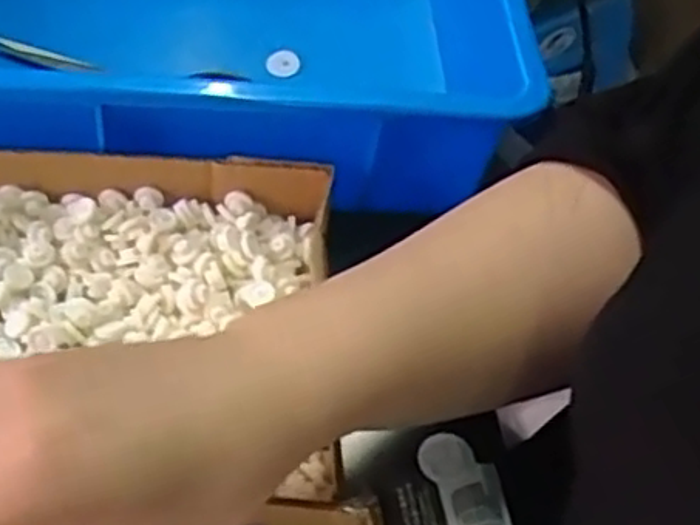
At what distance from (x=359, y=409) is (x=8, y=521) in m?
0.115

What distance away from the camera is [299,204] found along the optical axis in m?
0.446

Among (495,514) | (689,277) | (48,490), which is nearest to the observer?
(48,490)

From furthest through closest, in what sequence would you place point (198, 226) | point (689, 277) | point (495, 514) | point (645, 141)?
point (198, 226) → point (495, 514) → point (645, 141) → point (689, 277)

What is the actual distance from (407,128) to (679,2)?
1124 millimetres

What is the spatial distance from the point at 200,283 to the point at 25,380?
15.3 centimetres

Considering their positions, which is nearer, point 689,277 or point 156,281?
point 689,277

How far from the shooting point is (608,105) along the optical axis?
0.373 m

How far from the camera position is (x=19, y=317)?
40.0cm

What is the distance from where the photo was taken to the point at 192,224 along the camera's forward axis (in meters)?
0.434

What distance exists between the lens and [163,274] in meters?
0.422

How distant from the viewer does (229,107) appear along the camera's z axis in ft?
1.326

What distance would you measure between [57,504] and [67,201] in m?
0.221

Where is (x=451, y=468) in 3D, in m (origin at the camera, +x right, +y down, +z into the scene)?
(0.042, 0.087, 0.398)

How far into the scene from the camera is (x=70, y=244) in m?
0.420

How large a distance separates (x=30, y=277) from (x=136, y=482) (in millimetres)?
193

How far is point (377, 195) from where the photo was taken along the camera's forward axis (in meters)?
0.466

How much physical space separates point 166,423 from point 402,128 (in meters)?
0.210

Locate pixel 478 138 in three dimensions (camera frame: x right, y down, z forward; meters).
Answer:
(0.059, -0.058, 0.433)

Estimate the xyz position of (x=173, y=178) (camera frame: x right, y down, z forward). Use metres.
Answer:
(-0.084, -0.040, 0.428)

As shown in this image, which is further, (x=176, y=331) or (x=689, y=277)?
(x=176, y=331)

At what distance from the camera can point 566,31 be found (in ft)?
3.373
